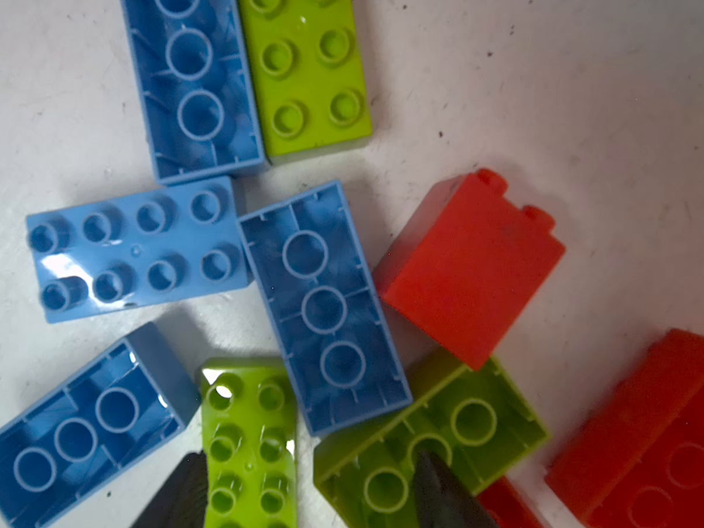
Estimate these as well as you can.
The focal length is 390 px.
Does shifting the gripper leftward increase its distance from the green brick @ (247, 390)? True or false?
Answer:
false
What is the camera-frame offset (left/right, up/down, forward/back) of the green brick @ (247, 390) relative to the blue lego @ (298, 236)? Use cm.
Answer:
left 1.7 centimetres, down 4.7 centimetres, forward 1.4 centimetres
